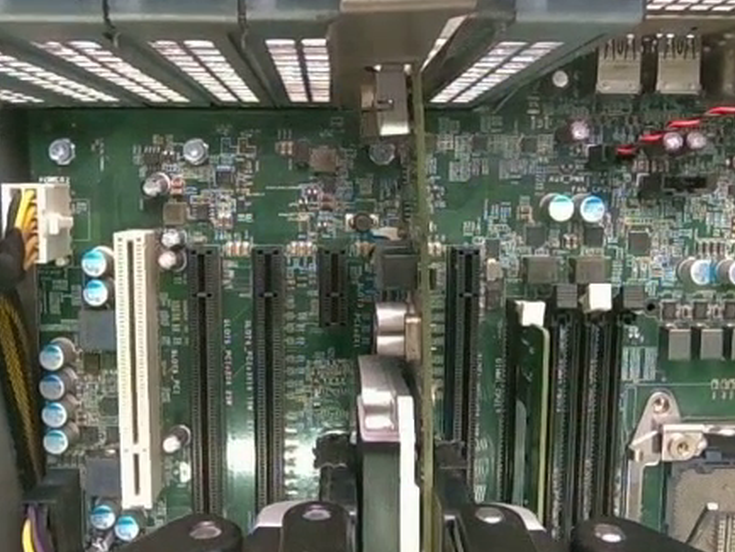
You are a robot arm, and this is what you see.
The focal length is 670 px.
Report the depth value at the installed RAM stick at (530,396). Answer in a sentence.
That's 200 mm.
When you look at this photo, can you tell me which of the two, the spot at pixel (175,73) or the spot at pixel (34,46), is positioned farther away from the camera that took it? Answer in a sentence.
The spot at pixel (175,73) is more distant.
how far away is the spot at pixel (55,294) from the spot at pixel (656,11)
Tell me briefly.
Best guess: 194 mm.
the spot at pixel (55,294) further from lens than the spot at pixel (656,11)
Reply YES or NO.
YES
